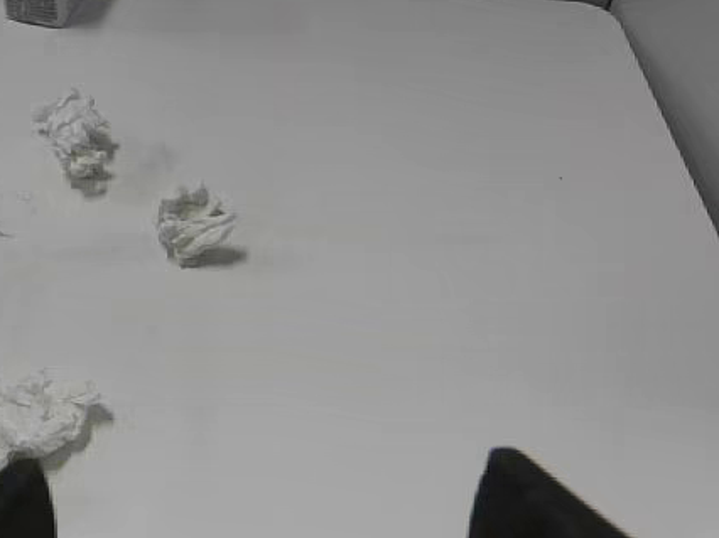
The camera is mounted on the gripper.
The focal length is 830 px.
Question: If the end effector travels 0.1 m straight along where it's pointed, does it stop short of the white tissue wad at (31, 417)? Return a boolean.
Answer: True

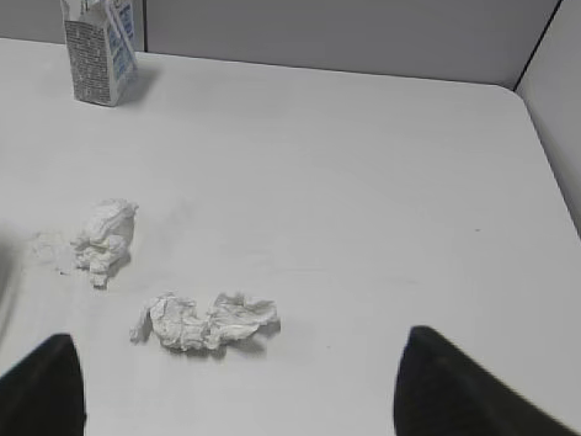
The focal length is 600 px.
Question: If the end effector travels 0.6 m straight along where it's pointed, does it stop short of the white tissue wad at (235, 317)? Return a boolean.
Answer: False

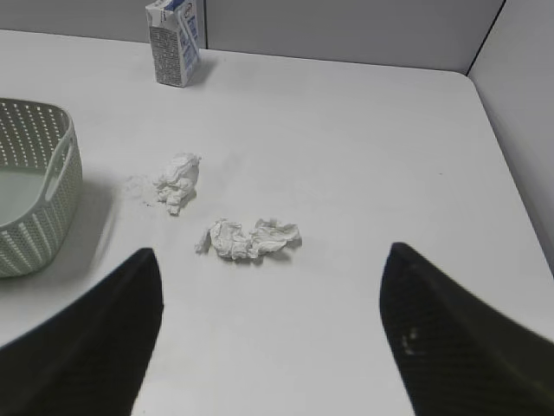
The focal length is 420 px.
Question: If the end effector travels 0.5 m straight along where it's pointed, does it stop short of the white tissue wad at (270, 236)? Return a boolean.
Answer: False

